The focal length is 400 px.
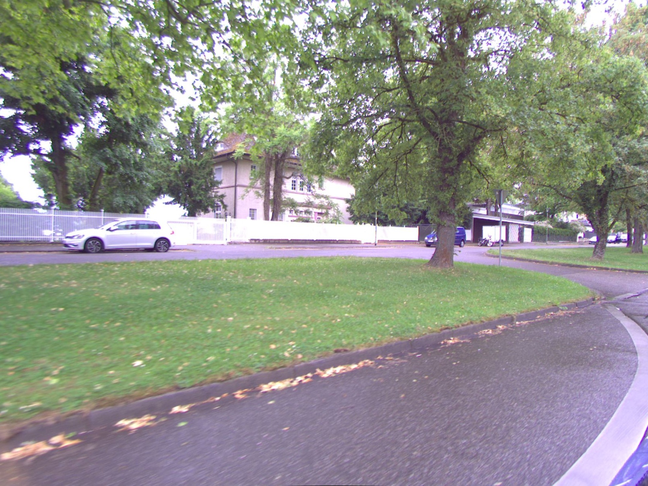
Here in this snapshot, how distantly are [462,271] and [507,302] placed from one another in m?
3.73

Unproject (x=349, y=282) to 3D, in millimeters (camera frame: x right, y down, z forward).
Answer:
(605, 883, 9435)

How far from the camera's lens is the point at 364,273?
35.0 feet

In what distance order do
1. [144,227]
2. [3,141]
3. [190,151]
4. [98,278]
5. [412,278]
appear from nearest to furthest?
[98,278]
[412,278]
[144,227]
[3,141]
[190,151]

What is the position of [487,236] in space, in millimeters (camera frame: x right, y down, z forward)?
(17146, -628, 41470)

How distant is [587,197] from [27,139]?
30718 millimetres

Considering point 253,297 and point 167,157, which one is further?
point 167,157

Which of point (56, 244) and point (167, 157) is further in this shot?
point (167, 157)

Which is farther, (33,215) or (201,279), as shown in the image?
(33,215)

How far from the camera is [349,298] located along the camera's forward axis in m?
7.82

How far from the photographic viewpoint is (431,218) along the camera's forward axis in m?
12.9

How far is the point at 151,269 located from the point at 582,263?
19.4 m

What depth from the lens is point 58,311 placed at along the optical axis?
5.72m

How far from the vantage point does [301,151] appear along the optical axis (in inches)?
495

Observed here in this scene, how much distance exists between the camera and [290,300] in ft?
24.4

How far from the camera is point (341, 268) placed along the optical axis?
1152 centimetres

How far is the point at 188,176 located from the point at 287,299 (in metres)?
24.5

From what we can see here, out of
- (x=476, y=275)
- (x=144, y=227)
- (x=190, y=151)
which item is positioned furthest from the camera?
(x=190, y=151)

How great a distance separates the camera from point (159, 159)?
29368 mm

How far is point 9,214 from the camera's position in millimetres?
18716

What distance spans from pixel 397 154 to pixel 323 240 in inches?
620

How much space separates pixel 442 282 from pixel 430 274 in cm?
73

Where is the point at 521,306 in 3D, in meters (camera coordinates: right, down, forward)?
(4.05, 1.26, 8.12)
